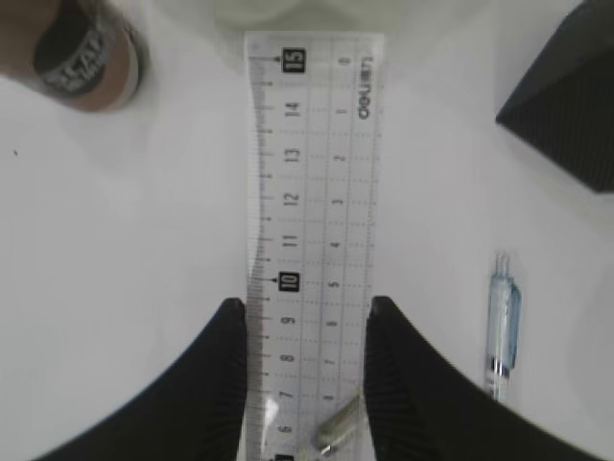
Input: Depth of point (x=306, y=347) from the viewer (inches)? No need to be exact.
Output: 5 inches.
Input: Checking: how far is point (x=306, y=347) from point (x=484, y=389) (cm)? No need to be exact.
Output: 19 centimeters.
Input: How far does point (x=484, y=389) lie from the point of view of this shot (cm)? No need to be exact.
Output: 26 centimeters.
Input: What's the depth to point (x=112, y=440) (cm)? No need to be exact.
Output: 6 centimeters.
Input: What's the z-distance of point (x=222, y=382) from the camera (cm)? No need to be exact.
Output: 8 centimeters.
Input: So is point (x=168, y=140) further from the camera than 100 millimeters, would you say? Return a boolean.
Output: True
